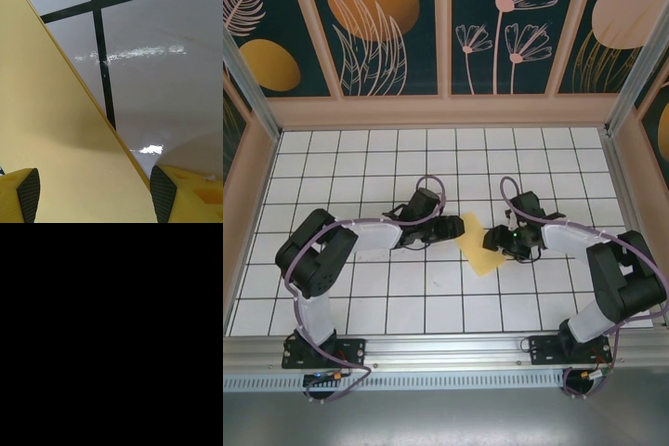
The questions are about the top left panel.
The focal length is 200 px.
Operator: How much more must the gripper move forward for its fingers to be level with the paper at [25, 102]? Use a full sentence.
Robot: The fingertips would come level with the paper at [25, 102] after a forward move of 4.0 cm.
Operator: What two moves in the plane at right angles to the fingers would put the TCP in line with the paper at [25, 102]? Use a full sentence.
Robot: Lining the jaws up with the paper at [25, 102] requires a translation of 4.1 cm left and 1.9 cm up.
